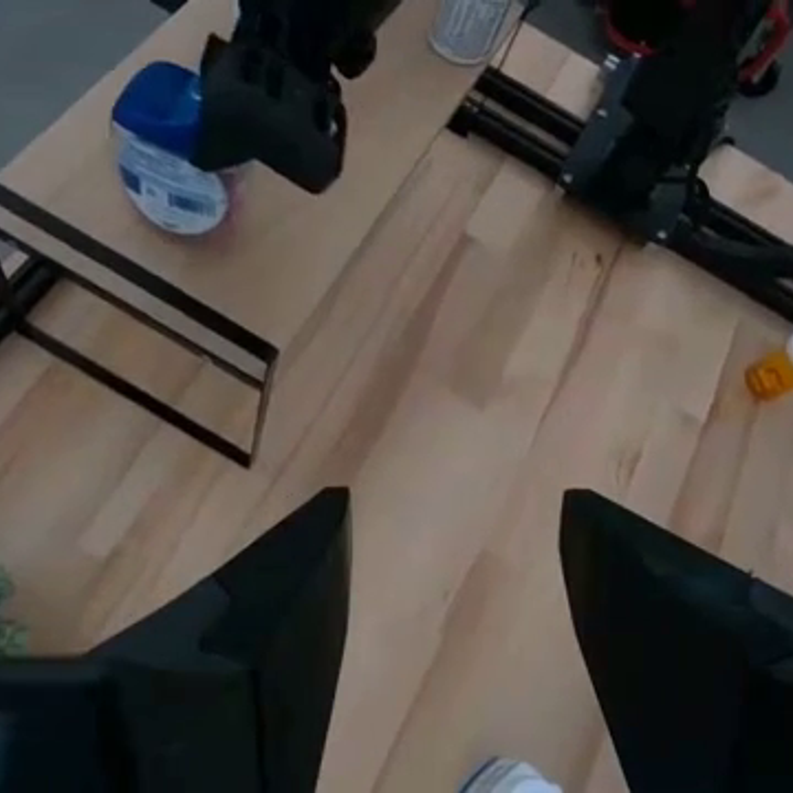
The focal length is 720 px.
the blue cap near column 159, row 102 left-right relation to gripper = left
wrist image vertical delta from the tool axis to the blue cap near column 159, row 102 (meters) = 0.075 up
